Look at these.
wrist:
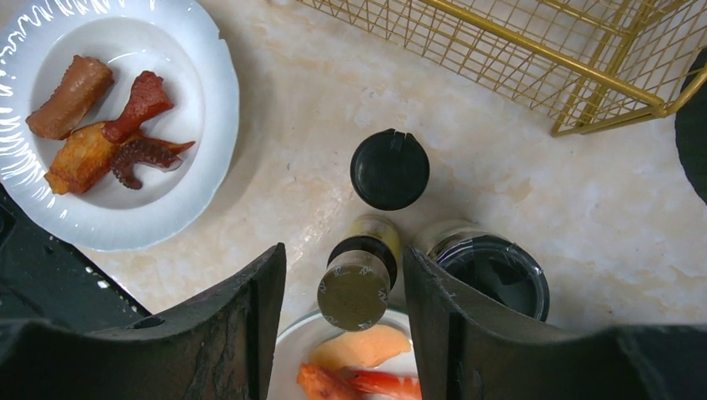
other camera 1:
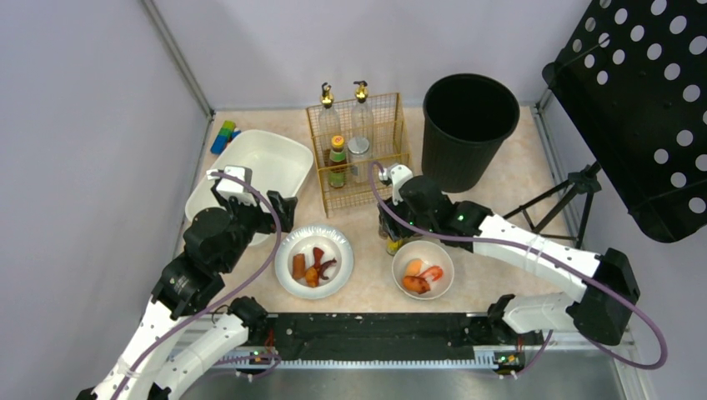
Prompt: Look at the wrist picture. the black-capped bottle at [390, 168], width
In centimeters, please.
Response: 4.1 centimeters

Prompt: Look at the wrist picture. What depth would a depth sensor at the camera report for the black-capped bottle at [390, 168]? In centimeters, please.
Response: 18.4 centimeters

